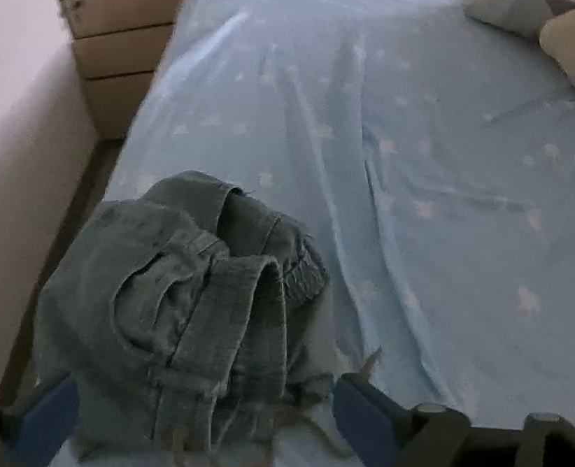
The camera depth at the spot at pixel (141, 28) is 1369 millimetres.
Of the spot at pixel (65, 149) and the spot at pixel (457, 354), the one sitting further away is the spot at pixel (65, 149).
The camera depth at the spot at pixel (506, 180) is 657 millimetres.
